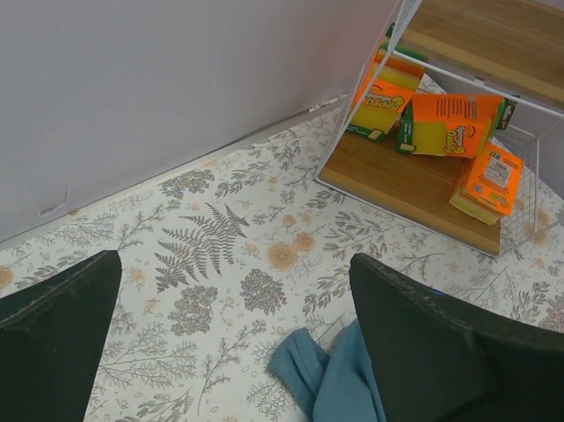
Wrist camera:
the garment at (335,389) side relative to gripper (left/right) - Right
the garment at (335,389) z-depth - 41.8cm
